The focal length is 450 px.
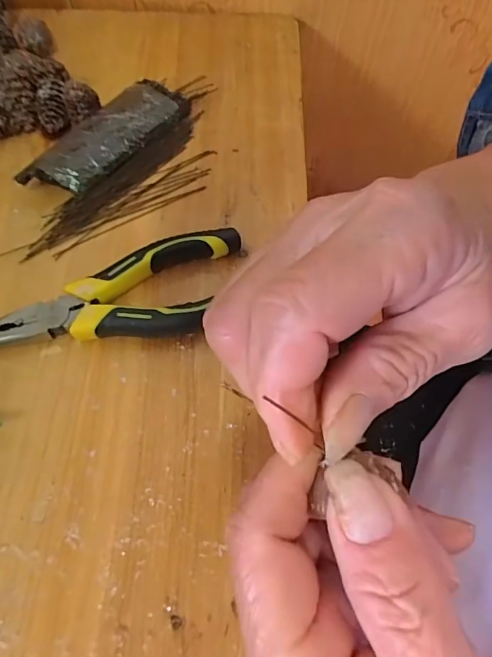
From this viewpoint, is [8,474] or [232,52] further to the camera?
[232,52]

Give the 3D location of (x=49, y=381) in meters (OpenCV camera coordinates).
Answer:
(-0.097, 0.026, 0.224)

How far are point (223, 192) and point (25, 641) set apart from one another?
240mm

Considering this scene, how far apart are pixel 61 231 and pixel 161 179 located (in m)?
0.07

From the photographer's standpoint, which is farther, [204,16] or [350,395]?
[204,16]

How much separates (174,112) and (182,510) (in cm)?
24.6

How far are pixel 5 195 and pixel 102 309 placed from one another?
0.12 m

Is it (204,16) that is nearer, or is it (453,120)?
(204,16)

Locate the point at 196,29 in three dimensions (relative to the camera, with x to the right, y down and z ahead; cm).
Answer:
(-4.1, -24.7, 35.9)

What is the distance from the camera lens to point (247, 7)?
0.37 meters

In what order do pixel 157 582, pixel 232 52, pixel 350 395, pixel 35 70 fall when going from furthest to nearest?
pixel 232 52
pixel 35 70
pixel 157 582
pixel 350 395

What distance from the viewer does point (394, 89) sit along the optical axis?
1.390 feet

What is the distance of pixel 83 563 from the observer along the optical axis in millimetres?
191

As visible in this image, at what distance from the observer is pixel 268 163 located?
0.965 ft

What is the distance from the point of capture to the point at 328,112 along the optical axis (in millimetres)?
452

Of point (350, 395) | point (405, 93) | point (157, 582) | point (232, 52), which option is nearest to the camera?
point (350, 395)

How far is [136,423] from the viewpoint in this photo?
218 millimetres

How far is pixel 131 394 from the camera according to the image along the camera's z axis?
22.3 cm

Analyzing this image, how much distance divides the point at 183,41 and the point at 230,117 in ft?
0.34

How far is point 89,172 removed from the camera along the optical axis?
0.27 metres

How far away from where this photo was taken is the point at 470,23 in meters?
0.36

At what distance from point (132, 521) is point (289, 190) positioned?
0.671ft

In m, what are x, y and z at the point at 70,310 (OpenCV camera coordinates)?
(-0.089, -0.009, 0.229)
